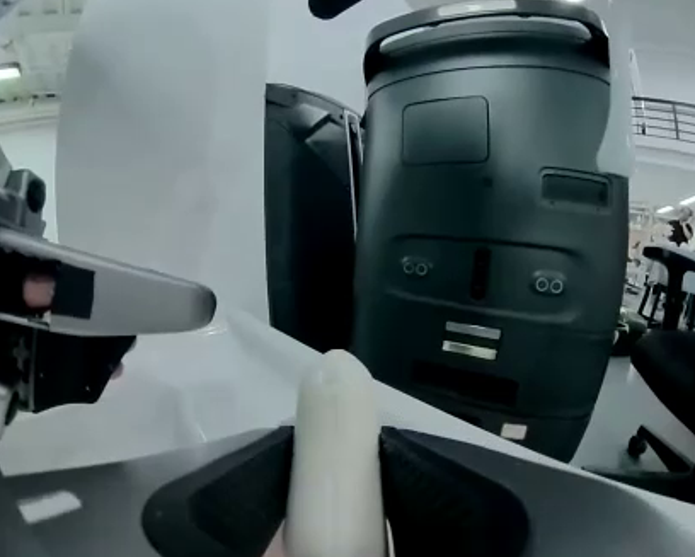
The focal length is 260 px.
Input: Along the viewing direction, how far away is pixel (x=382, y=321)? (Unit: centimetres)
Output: The depth is 52.2 cm.
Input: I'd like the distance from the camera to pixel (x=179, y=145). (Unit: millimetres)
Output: Approximately 239 mm.
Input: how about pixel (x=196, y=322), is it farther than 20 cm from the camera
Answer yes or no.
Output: No
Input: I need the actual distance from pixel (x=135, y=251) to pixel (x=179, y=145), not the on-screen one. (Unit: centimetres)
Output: About 12.3 cm apart.
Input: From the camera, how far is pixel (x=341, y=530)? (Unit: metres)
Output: It's 0.062 m away.
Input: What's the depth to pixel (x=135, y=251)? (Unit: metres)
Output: It's 0.223 m away.
